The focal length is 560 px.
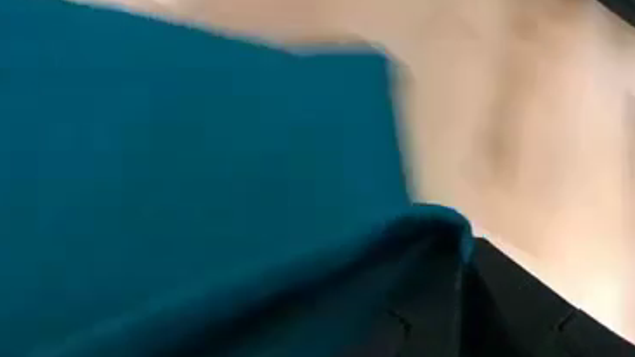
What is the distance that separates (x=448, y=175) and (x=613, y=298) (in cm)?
9.9

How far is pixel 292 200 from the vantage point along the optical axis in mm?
208

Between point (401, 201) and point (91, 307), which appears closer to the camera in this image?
point (91, 307)

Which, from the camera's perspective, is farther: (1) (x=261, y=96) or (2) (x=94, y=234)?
(1) (x=261, y=96)

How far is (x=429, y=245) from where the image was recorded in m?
0.104

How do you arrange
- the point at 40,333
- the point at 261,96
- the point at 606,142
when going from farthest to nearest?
the point at 606,142, the point at 261,96, the point at 40,333

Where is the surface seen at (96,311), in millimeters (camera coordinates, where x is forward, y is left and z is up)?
(172, 62, -38)

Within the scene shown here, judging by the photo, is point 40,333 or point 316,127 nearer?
point 40,333

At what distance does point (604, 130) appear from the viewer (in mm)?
296

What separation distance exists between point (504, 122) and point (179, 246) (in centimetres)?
16.6

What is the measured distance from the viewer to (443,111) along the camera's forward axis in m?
0.257

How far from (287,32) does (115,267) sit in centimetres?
12.0

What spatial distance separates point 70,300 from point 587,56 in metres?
0.298

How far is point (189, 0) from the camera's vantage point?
0.232 m

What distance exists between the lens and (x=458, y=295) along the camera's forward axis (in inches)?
3.06

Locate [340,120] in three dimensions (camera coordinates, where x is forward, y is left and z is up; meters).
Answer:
(0.231, -0.010, 0.024)

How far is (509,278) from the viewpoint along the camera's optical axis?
0.082 metres

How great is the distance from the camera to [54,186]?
18.2cm

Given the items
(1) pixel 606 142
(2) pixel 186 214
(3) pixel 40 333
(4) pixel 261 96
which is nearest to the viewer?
(3) pixel 40 333

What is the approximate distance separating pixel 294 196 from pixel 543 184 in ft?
0.424

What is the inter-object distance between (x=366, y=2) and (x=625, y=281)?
0.185m

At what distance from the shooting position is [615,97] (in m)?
0.313

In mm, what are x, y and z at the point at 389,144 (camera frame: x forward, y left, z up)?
(235, -31, 14)
